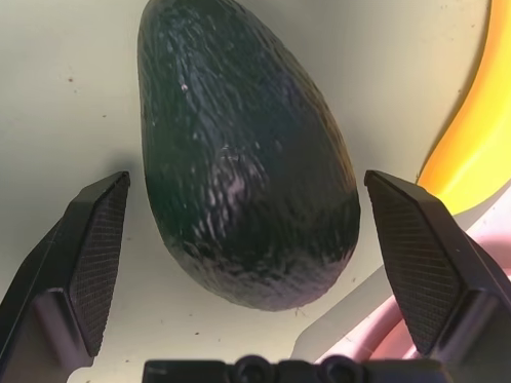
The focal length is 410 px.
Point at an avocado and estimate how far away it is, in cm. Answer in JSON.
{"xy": [241, 146], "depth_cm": 9.6}
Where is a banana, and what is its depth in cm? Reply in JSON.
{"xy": [497, 69], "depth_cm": 18.0}
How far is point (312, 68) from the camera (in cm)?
15.8
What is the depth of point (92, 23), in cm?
12.5
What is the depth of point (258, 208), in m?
0.095
